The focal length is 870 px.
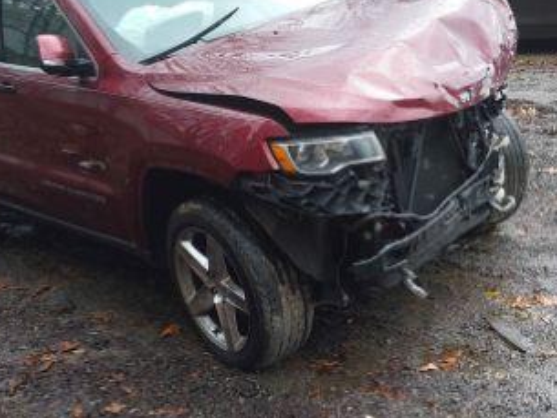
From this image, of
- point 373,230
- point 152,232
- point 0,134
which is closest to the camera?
point 373,230

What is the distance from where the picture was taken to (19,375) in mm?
4277

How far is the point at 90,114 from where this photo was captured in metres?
4.20

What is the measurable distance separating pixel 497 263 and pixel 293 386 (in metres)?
1.55

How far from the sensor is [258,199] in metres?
3.55

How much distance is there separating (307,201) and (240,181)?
1.02 ft

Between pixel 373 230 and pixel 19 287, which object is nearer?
pixel 373 230

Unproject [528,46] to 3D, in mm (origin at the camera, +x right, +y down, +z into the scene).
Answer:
(2993, -1951, 10533)

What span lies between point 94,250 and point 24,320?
0.99 meters

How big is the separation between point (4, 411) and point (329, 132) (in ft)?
6.50

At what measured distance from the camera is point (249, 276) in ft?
11.9

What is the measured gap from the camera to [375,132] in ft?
11.3

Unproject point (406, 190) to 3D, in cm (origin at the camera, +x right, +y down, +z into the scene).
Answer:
(53, -8, 364)

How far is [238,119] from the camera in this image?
3.49 m

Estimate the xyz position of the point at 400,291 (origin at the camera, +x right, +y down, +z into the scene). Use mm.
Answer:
(633, 426, 4561)

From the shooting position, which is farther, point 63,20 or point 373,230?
point 63,20

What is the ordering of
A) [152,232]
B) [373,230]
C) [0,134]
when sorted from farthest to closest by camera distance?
[0,134], [152,232], [373,230]

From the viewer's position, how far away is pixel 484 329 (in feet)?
13.5

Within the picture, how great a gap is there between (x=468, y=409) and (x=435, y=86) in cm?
132

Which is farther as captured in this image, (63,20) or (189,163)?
(63,20)

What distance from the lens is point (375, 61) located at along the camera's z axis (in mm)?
3631

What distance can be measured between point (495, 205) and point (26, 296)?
9.28ft

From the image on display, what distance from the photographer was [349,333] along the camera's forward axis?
13.9 ft
